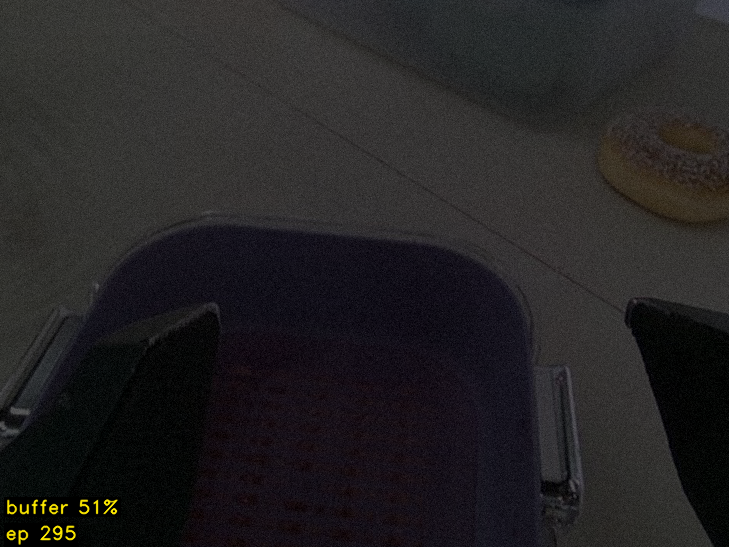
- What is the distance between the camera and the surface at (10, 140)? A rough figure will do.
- 38 cm.
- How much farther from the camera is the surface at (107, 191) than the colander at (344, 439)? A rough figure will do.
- 12 cm.
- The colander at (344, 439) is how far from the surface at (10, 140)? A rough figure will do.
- 30 cm.
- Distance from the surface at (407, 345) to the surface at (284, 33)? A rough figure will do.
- 35 cm.
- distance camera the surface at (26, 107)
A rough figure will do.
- 41 cm.
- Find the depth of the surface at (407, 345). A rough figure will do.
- 25 cm.
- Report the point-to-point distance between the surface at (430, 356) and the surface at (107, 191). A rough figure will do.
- 22 cm.
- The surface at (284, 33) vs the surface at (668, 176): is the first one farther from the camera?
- Yes.
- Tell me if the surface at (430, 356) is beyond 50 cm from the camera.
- No.
